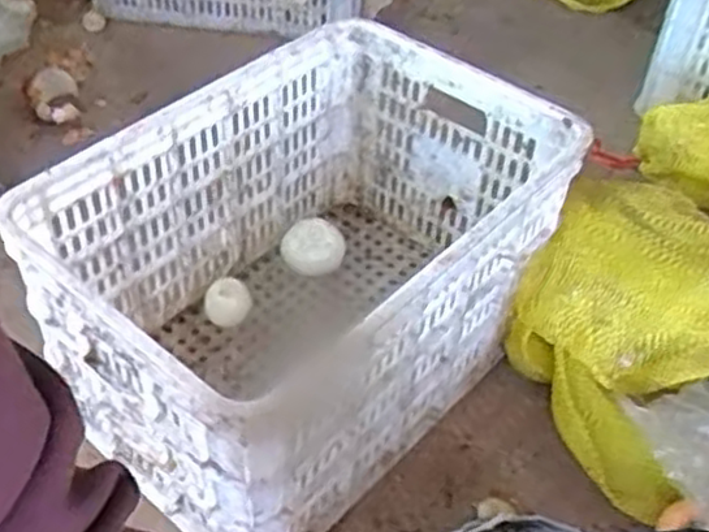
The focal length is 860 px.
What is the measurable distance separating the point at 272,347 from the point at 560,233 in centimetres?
34.4

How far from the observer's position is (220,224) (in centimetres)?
103.1

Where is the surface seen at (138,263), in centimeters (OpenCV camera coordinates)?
(-24.1, -0.3, 95.0)

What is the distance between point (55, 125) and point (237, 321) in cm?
51.5

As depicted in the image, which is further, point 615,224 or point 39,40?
point 39,40

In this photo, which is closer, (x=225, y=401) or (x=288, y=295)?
(x=225, y=401)

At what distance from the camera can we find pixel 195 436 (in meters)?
0.70

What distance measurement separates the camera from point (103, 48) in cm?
147.0

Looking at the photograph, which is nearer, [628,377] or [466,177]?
[628,377]

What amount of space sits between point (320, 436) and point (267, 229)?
422mm

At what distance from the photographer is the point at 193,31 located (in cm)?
146.9

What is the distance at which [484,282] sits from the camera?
2.803 ft

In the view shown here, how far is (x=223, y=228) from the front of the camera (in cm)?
103.9

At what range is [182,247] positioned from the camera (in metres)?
1.00

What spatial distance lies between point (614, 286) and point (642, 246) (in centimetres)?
5.8

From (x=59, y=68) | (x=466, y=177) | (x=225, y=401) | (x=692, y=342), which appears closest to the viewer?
(x=225, y=401)

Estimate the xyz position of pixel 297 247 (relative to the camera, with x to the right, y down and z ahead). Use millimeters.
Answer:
(-71, -23, 1066)

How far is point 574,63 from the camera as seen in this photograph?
1.45m

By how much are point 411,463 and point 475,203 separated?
313 millimetres

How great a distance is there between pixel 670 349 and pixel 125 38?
1.06m

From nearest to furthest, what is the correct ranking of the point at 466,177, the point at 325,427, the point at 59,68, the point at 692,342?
the point at 325,427 → the point at 692,342 → the point at 466,177 → the point at 59,68

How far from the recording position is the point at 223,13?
1.49m

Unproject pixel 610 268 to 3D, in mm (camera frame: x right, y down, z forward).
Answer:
(261, 3, 893)
